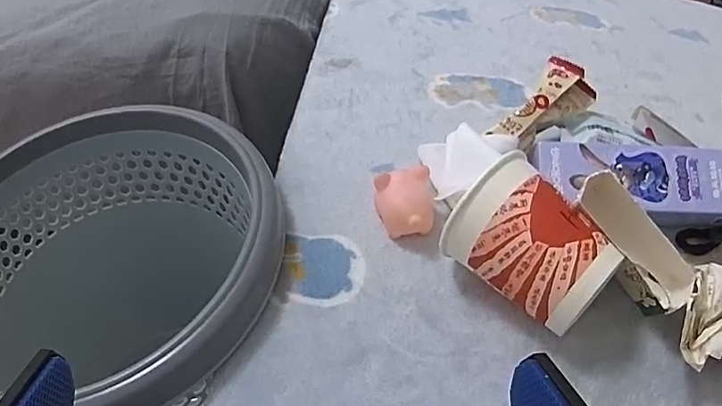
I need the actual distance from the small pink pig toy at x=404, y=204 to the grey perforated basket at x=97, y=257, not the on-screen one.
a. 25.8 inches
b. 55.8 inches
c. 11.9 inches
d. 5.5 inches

c.

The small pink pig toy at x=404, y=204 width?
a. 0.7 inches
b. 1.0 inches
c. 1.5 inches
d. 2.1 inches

c.

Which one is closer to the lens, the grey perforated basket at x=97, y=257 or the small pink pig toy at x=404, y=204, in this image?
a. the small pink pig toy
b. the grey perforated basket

a.

